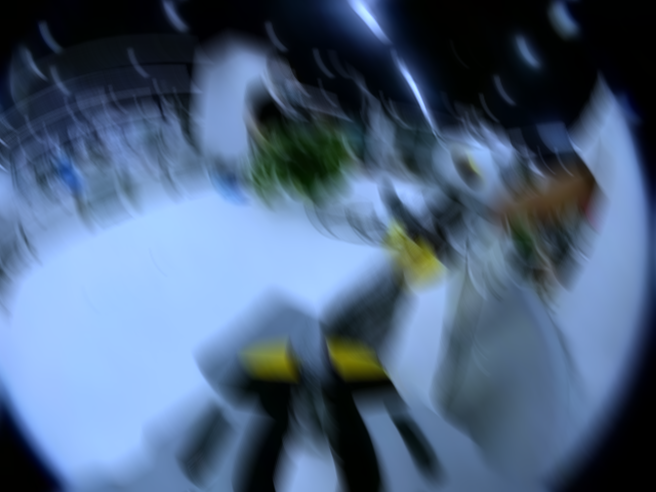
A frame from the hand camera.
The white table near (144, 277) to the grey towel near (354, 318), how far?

Around 18.0 inches

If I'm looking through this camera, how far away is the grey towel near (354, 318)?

Around 5.9 inches

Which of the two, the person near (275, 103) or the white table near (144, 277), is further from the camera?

The person

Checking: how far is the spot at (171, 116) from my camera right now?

Around 151.8 inches

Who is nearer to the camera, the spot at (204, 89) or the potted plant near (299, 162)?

The potted plant near (299, 162)

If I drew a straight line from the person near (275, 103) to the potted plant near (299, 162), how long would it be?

Around 44.5 inches

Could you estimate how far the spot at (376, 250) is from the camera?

Around 22.7 inches

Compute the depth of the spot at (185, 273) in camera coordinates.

Around 15.5 inches

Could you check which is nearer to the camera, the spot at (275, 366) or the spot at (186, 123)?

The spot at (275, 366)

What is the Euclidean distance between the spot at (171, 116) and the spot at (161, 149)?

Around 117.0 inches

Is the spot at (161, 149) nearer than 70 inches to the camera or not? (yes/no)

No

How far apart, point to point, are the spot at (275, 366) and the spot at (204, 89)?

Around 172.5 inches

